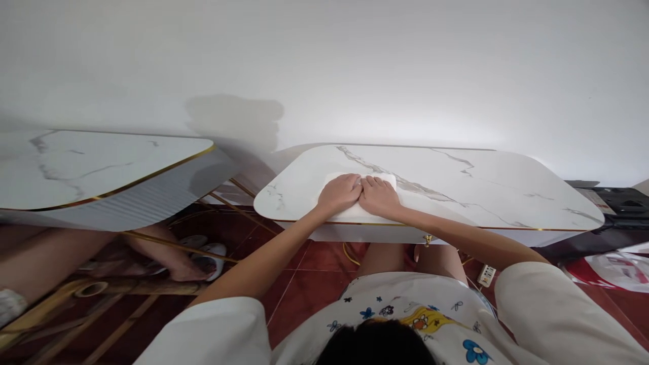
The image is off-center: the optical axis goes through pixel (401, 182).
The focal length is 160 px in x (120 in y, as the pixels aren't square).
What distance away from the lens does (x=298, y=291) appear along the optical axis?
0.914 m

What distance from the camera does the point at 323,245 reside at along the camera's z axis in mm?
1156

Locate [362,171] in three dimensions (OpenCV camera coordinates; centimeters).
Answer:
(-11.5, -4.2, 47.9)

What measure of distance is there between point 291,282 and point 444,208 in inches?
46.69

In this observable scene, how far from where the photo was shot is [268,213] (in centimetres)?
34.3

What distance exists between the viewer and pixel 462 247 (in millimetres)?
264

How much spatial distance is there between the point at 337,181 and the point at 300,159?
25.3 centimetres

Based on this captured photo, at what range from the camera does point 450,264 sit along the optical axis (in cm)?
47.7

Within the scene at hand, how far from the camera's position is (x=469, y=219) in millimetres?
353

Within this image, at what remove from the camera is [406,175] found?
472 mm

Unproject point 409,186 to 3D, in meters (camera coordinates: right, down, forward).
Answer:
(0.023, 0.015, 0.430)

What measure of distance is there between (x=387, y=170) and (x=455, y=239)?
0.311 m

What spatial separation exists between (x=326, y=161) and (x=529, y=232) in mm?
632

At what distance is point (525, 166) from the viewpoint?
57.6 cm

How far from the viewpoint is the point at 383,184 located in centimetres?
38.5

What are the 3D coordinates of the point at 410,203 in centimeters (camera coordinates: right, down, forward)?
(2.3, 6.5, 38.6)
